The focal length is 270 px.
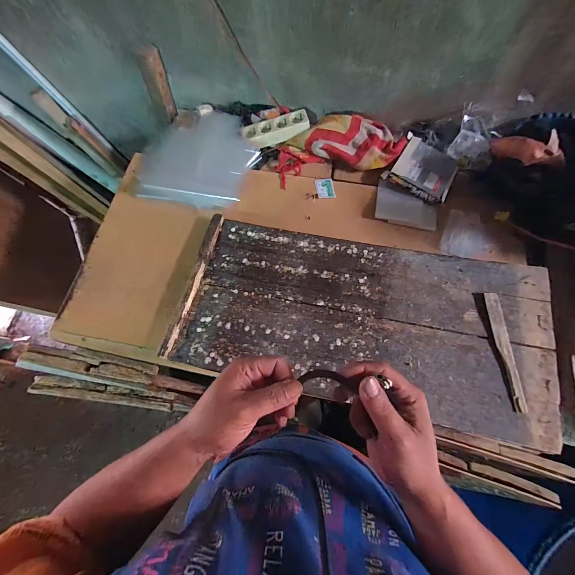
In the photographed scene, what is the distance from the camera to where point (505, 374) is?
509 mm

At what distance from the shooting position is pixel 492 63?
1.844 ft

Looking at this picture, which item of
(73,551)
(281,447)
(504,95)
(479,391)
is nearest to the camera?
(73,551)

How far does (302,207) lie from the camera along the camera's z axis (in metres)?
0.698

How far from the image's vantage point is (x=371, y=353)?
537 millimetres

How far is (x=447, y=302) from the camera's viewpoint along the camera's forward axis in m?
0.566

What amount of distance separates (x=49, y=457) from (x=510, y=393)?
1.838 m

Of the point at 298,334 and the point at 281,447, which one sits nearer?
the point at 281,447

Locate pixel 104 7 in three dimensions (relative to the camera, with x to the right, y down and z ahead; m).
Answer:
(-0.427, -0.655, 0.625)

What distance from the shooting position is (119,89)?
0.897 m

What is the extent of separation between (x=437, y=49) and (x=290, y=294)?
596 millimetres

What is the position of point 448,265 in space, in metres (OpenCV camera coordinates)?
(0.355, -0.050, 0.598)

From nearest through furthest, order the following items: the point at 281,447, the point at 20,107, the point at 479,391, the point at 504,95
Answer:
1. the point at 281,447
2. the point at 479,391
3. the point at 504,95
4. the point at 20,107

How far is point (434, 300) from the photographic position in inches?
22.50

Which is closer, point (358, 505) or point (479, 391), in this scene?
point (358, 505)

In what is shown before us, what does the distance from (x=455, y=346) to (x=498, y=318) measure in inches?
4.04

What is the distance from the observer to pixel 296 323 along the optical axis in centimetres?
56.3

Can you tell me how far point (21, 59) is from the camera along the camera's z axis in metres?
0.785

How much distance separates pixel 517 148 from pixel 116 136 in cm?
127.9

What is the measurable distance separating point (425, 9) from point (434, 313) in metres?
0.580

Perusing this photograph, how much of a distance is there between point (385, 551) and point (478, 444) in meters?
0.398

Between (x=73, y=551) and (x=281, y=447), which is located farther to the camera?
(x=281, y=447)

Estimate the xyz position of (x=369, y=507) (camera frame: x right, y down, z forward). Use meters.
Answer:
(0.089, 0.238, 0.295)
